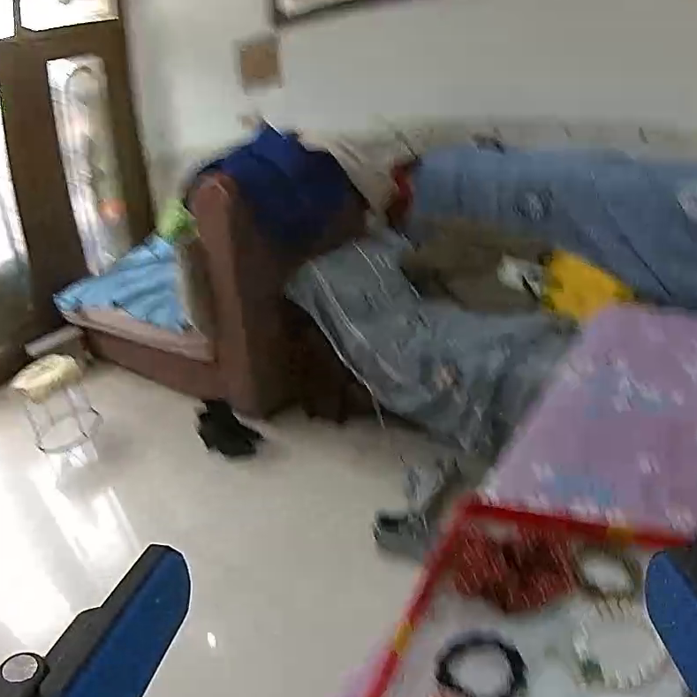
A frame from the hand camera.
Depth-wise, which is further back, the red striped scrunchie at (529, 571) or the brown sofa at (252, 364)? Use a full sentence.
As for the red striped scrunchie at (529, 571) and the brown sofa at (252, 364), the farther away is the brown sofa.
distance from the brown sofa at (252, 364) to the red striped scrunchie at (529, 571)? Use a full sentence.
The distance separating the brown sofa at (252, 364) and the red striped scrunchie at (529, 571) is roughly 1644 mm.
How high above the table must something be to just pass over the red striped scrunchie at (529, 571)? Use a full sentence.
Measured up from the table, the highest point of the red striped scrunchie at (529, 571) is at 45 mm.
